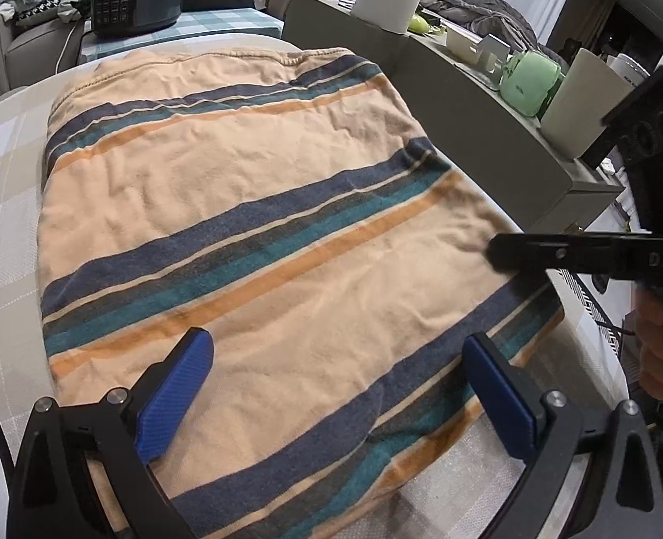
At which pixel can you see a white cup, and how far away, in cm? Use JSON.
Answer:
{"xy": [579, 102], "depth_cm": 25.8}

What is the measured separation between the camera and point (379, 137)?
20.7 cm

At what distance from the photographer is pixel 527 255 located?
0.529ft

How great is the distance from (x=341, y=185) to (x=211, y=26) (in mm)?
947

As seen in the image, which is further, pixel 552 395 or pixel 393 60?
pixel 393 60

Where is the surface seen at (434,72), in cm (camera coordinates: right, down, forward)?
(18.0, -33.8, 42.4)

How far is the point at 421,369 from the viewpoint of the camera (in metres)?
0.12

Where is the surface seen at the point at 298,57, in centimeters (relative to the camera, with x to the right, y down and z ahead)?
(-3.3, -19.9, 23.6)

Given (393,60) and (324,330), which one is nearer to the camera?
(324,330)

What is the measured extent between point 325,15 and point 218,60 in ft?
1.68

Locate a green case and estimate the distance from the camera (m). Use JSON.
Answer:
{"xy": [529, 83], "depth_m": 0.315}

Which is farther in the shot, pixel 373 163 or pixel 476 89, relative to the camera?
pixel 476 89

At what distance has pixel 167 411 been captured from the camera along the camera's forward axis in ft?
0.24

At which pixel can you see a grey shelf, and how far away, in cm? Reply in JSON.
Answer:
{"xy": [470, 98], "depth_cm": 38.8}

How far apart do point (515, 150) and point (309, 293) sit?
15.44 inches

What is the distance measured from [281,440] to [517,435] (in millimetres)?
77

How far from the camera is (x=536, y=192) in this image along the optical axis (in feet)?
1.13

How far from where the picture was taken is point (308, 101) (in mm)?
212

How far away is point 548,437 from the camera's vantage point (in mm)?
54

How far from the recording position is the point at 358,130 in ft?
0.67
